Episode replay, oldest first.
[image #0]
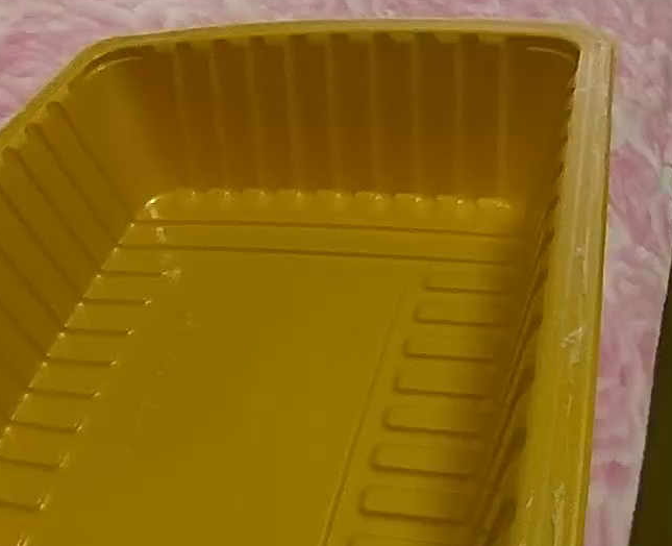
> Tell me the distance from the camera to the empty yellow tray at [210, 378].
about 22.6 cm
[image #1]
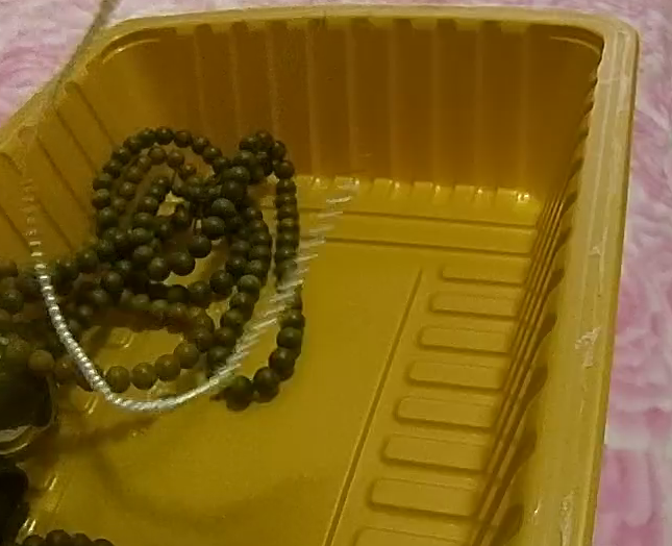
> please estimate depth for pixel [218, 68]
about 30.0 cm
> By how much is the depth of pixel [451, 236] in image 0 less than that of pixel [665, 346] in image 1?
14.4 cm
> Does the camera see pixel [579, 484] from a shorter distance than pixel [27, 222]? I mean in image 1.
yes
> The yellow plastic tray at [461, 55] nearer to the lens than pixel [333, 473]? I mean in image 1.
no
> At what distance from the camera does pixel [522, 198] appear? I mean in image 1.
about 27.7 cm
